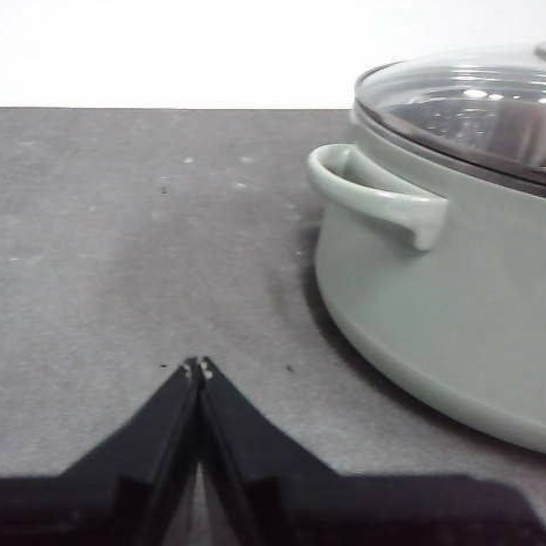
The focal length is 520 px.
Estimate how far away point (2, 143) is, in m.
0.626
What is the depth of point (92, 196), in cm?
50.6
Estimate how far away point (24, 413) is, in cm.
27.5
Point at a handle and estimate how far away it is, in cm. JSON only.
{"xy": [409, 206], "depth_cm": 21.8}
